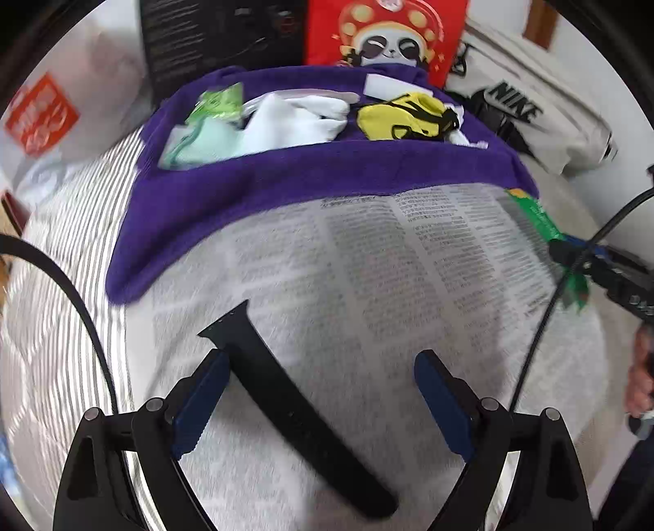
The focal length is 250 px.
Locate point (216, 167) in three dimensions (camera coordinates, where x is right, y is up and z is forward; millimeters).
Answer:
(-62, 68, 125)

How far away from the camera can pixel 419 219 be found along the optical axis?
0.543ft

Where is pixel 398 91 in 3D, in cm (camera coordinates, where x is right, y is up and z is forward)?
(8.8, 22.4, 22.0)

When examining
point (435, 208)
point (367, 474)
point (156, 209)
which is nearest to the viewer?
point (367, 474)

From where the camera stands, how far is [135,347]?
0.366 ft

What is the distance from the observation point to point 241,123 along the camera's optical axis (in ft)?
0.63

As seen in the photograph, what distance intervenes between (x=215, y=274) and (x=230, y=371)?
0.185 ft

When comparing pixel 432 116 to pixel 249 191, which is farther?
pixel 432 116

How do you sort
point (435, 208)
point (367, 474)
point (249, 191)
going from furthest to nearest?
point (435, 208), point (249, 191), point (367, 474)

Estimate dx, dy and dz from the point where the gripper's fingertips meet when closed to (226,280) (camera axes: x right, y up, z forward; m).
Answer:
(-0.054, 0.036, 0.004)

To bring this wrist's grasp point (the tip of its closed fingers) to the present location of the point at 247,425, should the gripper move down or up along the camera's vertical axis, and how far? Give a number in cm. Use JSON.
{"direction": "down", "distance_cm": 3.2}

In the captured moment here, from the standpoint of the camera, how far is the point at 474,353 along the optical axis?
0.12 metres

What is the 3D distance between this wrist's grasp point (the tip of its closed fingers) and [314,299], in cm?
2.7

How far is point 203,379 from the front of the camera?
84mm

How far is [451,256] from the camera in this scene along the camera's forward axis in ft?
0.50

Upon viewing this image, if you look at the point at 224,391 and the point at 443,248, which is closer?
the point at 224,391

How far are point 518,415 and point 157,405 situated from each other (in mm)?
126

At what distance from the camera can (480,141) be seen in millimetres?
202

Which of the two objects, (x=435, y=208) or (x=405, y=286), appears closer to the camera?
(x=405, y=286)

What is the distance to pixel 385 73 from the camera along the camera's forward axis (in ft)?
0.81

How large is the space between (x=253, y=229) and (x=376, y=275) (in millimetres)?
80

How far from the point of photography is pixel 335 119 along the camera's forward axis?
0.577 ft

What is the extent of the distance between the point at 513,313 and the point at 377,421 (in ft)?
0.39

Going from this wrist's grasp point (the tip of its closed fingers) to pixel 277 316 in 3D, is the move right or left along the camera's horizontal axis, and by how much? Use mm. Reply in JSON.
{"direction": "left", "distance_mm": 23}

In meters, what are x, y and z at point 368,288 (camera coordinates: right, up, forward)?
(0.025, -0.003, 0.138)

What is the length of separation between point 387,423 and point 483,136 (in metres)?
0.29

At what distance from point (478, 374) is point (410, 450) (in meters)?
0.06
